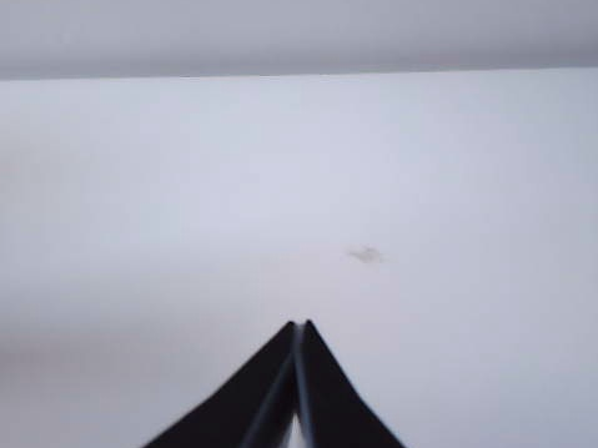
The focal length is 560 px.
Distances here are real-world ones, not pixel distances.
Euclidean point (372, 285)–point (4, 263): 0.218m
proximity winner point (286, 250) vs point (201, 426): Point (201, 426)
depth gap point (306, 185) vs point (236, 353): 0.109m
estimated 3D distance, point (286, 250) to point (236, 353): 0.077m
camera depth of point (4, 263): 0.346m
depth to point (372, 285): 0.300m
spatial distance point (306, 185) to point (201, 426): 0.314m
depth reading for point (463, 434): 0.230m
